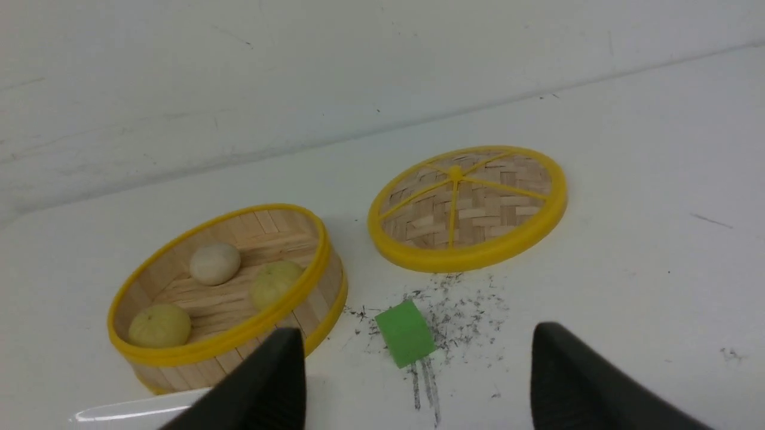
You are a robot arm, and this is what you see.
[request] How wide do my fingers need to spread to hold the green cube at (x=402, y=324)? Report lengths in centimetres.
[reply] 4 centimetres
[request] Measure the straight-line distance from the basket at (x=275, y=232) to the green cube at (x=402, y=324). Report lengths in centimetres.
[reply] 25 centimetres
[request] Estimate depth: the green cube at (x=402, y=324). Report lengths in centimetres.
[reply] 44 centimetres
